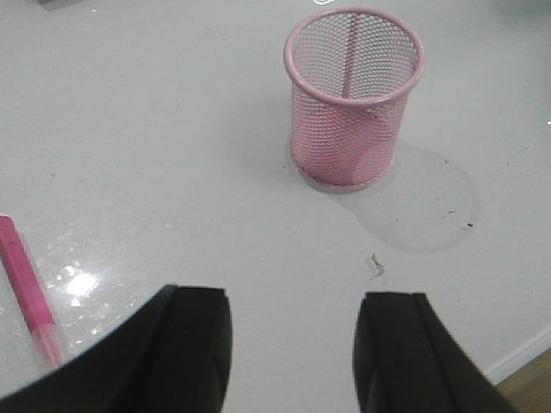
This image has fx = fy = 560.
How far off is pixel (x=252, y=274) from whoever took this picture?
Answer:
Approx. 15.3 in
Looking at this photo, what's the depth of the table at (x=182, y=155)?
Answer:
Approx. 17.5 in
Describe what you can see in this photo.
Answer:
A pink mesh cup stands on a light grey tabletop, and a pink pen or marker lies on the left. Two dark gripper fingers reach in from the bottom edge. The table has some marks and a bright glare spot on it.
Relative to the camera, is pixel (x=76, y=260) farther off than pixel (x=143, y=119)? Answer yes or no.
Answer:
No
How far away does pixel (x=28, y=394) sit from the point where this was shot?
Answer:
Approx. 3.0 in
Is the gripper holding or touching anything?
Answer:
No, its fingers are apart with nothing between them.
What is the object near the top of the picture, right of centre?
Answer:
It is an open mesh cup, like a pen holder.
